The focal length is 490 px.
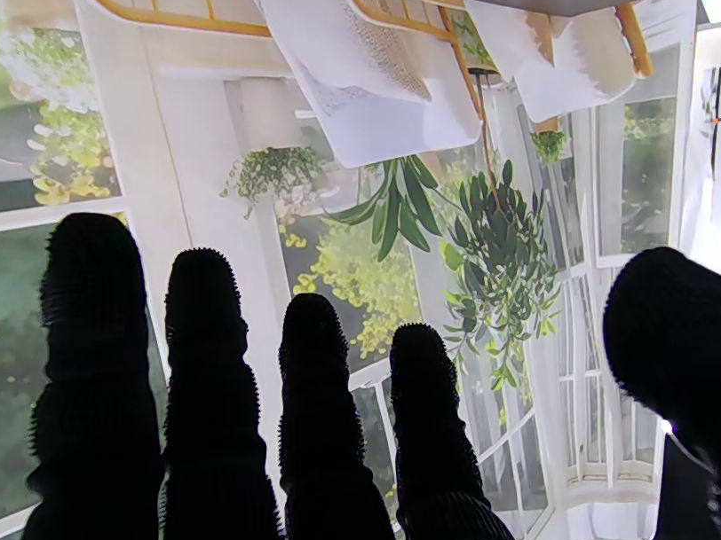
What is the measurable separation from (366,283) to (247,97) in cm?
22.9

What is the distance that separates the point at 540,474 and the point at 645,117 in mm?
720

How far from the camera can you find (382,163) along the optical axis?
570 millimetres

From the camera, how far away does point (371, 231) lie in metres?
0.552

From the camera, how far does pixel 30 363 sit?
1.058 feet

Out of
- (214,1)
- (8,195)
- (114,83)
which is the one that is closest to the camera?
(8,195)

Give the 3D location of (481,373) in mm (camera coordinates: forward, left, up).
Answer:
(666, -158, -138)

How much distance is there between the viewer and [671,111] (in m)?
1.007

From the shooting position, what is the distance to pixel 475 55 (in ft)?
2.470

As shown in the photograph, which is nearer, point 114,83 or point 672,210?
point 114,83

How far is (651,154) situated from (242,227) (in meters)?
0.914

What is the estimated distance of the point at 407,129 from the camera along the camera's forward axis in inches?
24.00

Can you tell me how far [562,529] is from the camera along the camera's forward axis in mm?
826

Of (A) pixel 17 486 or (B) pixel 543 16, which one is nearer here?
(A) pixel 17 486

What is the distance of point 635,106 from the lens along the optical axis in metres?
1.025

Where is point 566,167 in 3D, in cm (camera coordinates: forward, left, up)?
(96.7, -38.3, 19.4)

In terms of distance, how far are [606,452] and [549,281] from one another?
390 millimetres

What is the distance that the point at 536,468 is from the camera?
2.527 feet

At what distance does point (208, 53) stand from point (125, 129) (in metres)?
0.112

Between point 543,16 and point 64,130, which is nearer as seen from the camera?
point 64,130

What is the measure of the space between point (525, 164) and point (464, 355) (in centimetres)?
36.7

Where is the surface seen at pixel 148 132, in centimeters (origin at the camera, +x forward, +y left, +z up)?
(38.6, 17.6, 11.4)

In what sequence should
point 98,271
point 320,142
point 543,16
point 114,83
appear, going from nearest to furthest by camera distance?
1. point 98,271
2. point 114,83
3. point 320,142
4. point 543,16
